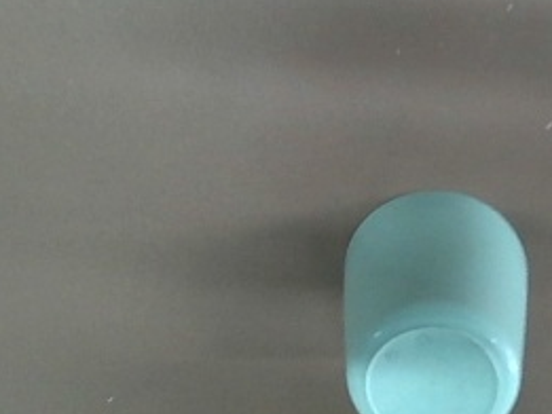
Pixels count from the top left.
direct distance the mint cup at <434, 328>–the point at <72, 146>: 171 millimeters
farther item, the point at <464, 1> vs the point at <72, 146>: the point at <72, 146>
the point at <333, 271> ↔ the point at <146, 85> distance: 105 millimeters
